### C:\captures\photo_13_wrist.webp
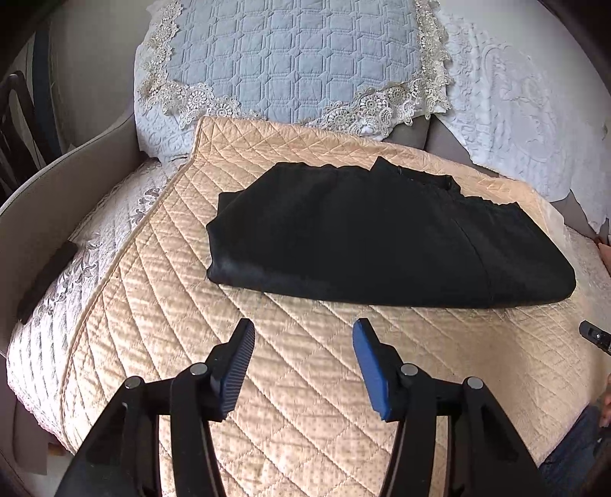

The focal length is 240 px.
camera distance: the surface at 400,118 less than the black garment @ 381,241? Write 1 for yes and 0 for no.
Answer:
0
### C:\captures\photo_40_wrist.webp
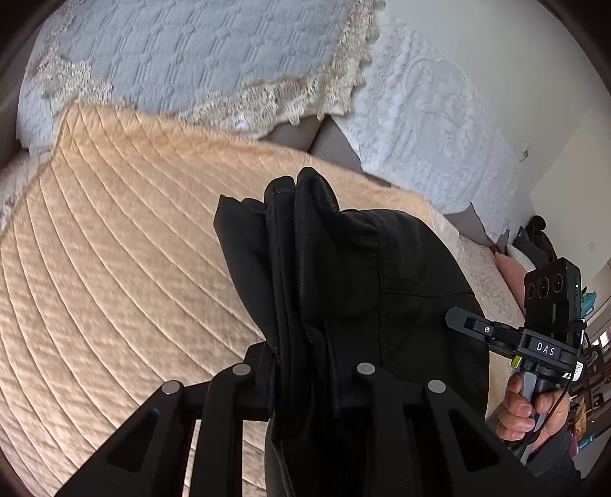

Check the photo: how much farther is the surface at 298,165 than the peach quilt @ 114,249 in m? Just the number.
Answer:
0.258
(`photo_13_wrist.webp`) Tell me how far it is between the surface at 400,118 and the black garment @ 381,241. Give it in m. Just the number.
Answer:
0.332
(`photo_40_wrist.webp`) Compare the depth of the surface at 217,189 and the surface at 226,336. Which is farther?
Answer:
surface at 217,189
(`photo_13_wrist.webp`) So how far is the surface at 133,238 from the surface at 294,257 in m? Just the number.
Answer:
0.211
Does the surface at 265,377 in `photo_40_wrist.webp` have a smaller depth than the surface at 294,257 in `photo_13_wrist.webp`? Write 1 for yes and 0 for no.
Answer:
1
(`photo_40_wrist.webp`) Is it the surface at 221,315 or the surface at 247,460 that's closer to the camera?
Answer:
surface at 247,460
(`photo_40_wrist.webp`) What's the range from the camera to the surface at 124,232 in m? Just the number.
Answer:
0.203
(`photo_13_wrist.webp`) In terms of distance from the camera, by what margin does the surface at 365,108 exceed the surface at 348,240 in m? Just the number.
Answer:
0.134
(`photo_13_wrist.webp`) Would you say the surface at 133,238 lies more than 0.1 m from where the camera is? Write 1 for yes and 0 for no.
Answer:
1
